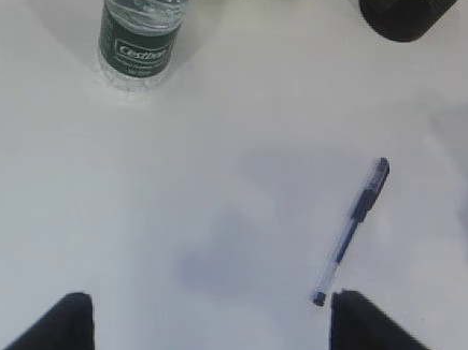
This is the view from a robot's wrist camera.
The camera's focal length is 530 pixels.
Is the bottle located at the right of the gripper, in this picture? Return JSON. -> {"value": false}
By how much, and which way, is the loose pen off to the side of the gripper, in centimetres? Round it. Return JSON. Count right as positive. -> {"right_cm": 12}
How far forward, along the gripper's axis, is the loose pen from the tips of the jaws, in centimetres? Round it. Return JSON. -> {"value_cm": 30}
